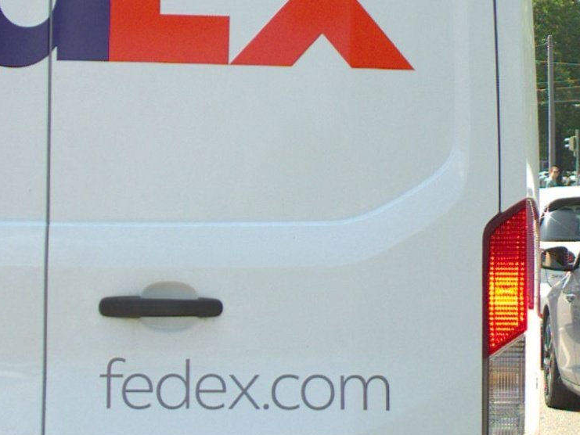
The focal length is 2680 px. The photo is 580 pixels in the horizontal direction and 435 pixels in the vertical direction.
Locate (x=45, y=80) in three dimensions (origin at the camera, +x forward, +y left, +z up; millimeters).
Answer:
(5178, 474, 264)

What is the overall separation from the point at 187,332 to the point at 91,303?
0.65ft

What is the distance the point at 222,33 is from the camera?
523 cm

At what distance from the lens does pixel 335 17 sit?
17.1 feet

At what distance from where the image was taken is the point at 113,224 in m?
5.16

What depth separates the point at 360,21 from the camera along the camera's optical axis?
17.2ft

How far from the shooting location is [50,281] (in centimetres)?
515

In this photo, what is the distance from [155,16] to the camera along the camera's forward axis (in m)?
5.19

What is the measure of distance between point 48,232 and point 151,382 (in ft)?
1.14

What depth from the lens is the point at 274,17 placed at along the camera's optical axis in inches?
204

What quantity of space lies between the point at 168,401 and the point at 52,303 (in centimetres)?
29

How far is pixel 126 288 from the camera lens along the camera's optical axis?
5172 millimetres

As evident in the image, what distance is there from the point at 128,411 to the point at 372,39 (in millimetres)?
863

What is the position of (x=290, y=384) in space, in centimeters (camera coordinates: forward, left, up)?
(513, 0, -32)

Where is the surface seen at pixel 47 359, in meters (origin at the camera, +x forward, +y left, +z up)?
(5.16, 0.47, -0.27)

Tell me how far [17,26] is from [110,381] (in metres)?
0.71

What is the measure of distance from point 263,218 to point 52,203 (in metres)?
0.41

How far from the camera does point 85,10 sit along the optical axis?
518 centimetres
